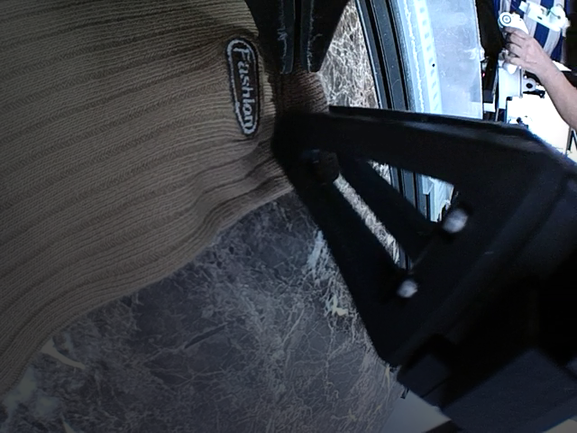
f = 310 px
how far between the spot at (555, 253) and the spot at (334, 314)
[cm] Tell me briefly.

About 13.2 centimetres apart.

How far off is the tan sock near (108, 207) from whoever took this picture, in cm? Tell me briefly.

Around 6.3 centimetres.

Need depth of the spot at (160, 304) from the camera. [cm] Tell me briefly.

The spot at (160, 304) sits about 8.1 centimetres away.

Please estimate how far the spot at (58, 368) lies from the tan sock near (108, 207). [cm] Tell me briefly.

Somewhere around 4.6 centimetres.

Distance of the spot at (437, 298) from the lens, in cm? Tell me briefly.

Maybe 6.7 centimetres.

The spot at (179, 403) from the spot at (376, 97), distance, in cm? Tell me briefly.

About 17.3 centimetres, straight-line.

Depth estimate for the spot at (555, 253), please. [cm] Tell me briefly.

Roughly 4.8 centimetres.

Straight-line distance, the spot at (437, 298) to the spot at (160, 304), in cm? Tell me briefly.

Around 7.5 centimetres.

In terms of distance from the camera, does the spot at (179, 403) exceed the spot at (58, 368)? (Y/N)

Y.

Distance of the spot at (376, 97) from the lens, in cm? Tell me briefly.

16.1 centimetres.

